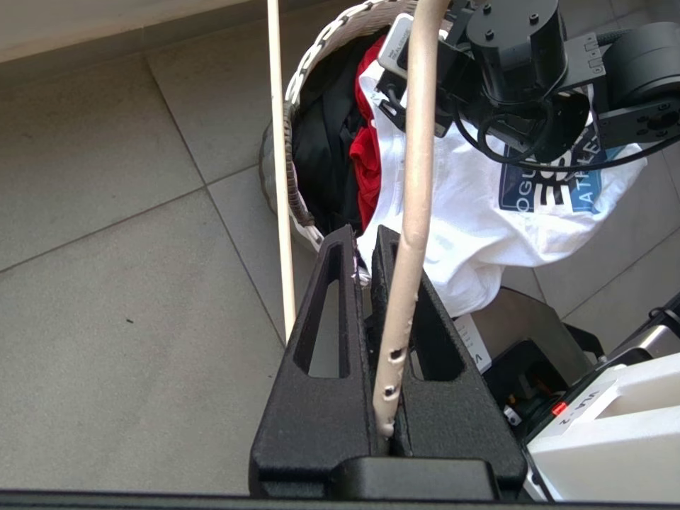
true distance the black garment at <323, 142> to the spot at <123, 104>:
38.1 centimetres
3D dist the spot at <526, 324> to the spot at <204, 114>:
61.7 centimetres
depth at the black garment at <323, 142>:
52.6 centimetres
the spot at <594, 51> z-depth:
31.3 centimetres
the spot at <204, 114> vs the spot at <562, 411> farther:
The spot at <204, 114>
